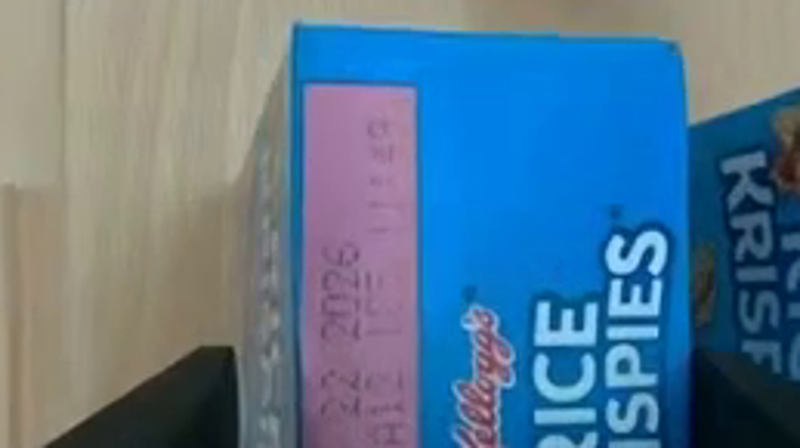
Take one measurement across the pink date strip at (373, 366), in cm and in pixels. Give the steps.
Physical size ≈ 1.1 cm
Edge pixels: (301, 366), (418, 366)
Size in the image = 418 - 301 = 117 px
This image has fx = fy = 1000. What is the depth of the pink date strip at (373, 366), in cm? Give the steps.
Distance from the camera = focal length * physical size / size in the image = 1000 * 1.1 / 117 = 9.4 cm
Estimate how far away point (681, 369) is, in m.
0.10
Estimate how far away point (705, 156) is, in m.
0.17
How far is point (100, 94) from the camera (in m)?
0.21
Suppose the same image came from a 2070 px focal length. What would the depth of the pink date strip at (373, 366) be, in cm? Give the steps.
Distance from the camera = focal length * physical size / size in the image = 2070 * 1.1 / 117 = 19.5 cm
